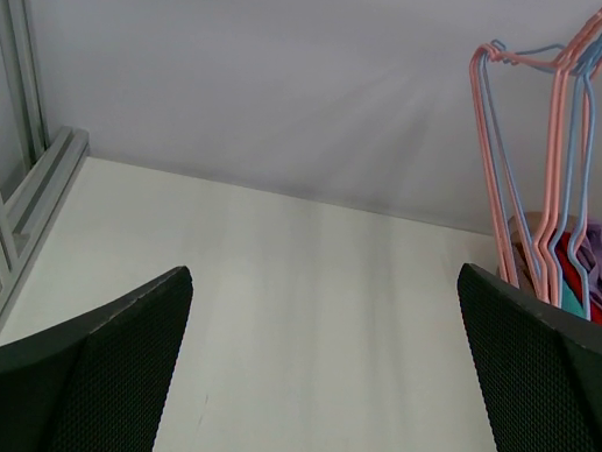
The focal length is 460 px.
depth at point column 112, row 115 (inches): 28
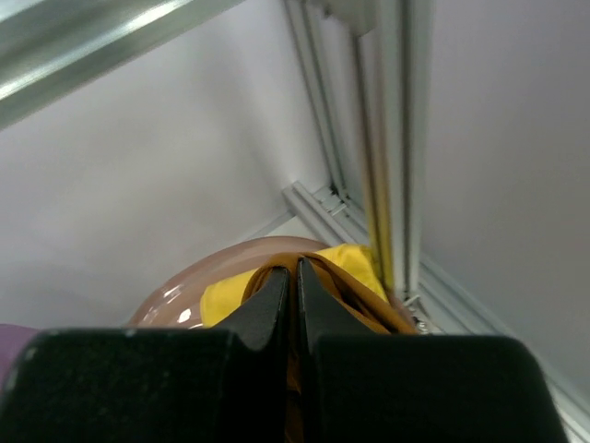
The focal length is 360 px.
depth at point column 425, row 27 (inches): 7
